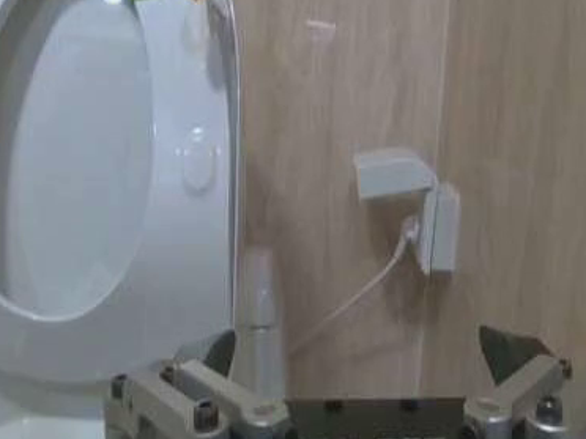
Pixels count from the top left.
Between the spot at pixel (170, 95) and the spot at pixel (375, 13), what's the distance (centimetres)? 40.3 cm
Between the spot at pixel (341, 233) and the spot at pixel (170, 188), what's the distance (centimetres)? 39.0 cm
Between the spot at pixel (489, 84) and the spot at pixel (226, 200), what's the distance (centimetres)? 36.3 cm
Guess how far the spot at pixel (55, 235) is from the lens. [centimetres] 59.2 cm
